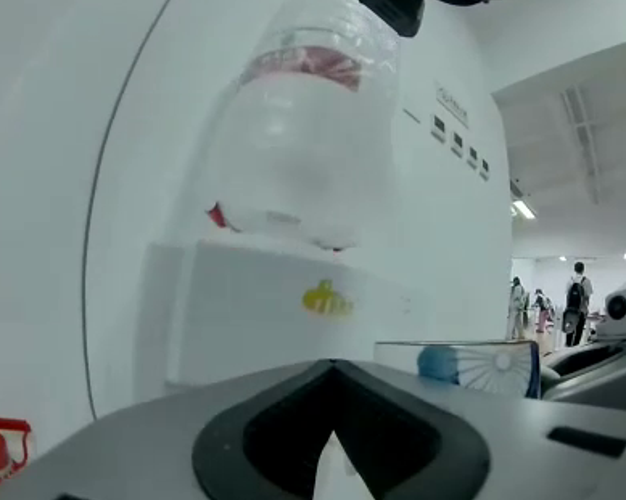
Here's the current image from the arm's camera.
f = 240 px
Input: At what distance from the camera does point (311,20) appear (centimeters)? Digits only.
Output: 27.8
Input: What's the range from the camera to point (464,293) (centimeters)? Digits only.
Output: 82.6
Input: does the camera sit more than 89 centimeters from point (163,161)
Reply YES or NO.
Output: NO
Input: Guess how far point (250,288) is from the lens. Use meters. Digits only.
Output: 0.183
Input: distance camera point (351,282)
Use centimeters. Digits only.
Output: 22.6
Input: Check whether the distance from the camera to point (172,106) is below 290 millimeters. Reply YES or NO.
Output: NO
